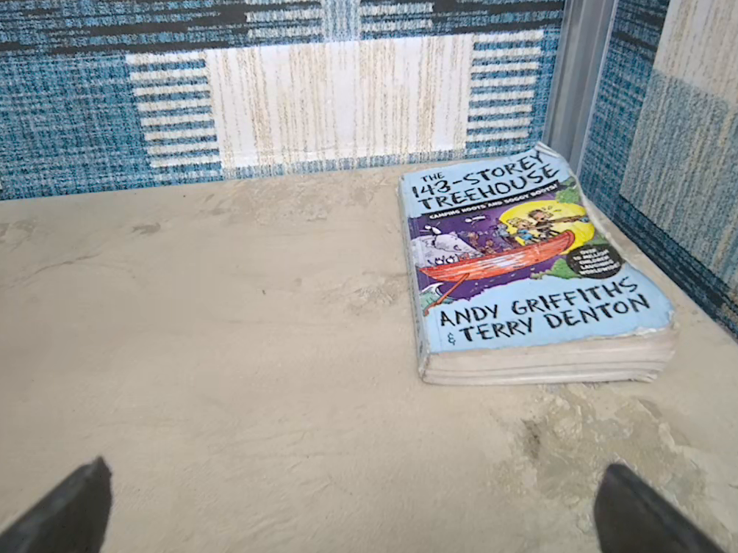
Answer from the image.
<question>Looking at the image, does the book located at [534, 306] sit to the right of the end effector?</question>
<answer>yes</answer>
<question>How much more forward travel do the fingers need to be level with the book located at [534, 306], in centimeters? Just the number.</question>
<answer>17</answer>
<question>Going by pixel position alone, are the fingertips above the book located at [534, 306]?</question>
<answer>no</answer>
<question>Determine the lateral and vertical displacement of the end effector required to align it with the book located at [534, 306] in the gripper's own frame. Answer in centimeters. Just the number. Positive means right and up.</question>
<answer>11, -8</answer>
